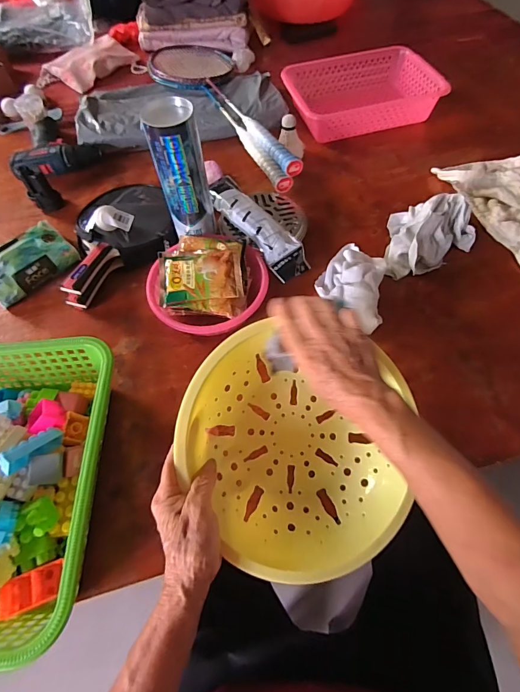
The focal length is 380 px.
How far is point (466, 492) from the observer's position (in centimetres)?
29.4

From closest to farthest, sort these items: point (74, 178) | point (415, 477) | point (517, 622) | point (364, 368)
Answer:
1. point (517, 622)
2. point (415, 477)
3. point (364, 368)
4. point (74, 178)

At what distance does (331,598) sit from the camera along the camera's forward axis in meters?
0.835

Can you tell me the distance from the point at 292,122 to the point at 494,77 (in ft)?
1.949

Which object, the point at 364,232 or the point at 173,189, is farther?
the point at 364,232

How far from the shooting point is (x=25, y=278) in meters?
0.585

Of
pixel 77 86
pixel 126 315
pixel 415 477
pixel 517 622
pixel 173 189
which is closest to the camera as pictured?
pixel 517 622

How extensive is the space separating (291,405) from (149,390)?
19.2 cm

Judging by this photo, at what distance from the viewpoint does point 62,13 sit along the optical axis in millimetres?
1014

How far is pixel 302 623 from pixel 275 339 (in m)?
0.691

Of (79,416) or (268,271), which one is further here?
(268,271)

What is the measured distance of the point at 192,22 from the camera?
891 millimetres

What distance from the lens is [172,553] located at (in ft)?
1.156

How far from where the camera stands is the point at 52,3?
104.5cm

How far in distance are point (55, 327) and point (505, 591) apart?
1.934ft

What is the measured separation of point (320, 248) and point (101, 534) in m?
0.489

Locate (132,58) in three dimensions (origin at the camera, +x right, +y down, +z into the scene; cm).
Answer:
(-33.5, -75.7, 94.0)

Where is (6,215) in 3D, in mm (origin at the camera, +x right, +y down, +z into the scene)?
(-468, -245, 700)

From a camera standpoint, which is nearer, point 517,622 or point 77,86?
point 517,622

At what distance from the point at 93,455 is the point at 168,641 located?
17.7cm

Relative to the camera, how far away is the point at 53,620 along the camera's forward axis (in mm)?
347

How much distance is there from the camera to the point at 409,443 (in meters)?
0.323

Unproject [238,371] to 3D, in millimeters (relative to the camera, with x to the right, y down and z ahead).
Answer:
(-25, 27, 448)
